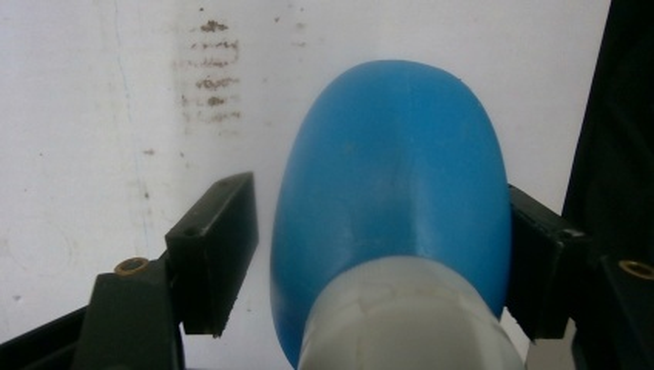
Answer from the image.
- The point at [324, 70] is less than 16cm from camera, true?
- no
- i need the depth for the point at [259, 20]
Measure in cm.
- approx. 20.6cm
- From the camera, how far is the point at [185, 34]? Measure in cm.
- approx. 21.0cm
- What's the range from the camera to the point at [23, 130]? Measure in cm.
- approx. 23.1cm
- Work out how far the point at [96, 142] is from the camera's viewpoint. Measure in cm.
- approx. 23.1cm
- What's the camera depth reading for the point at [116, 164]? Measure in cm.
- approx. 23.4cm
